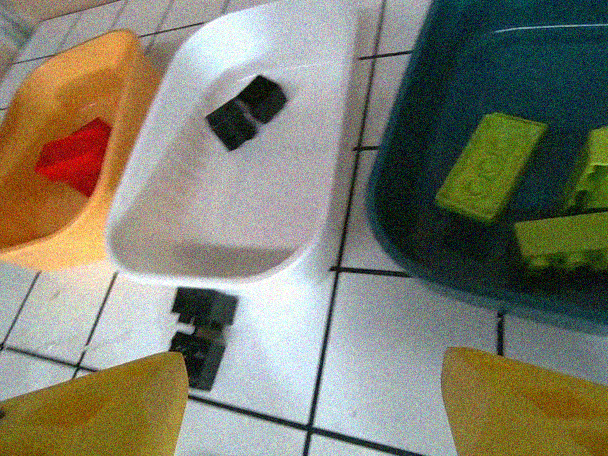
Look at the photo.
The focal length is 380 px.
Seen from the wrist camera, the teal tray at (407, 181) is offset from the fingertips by 6 cm to the right.
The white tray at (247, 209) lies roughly 22 cm from the fingertips.
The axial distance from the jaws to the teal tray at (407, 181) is 16 cm.
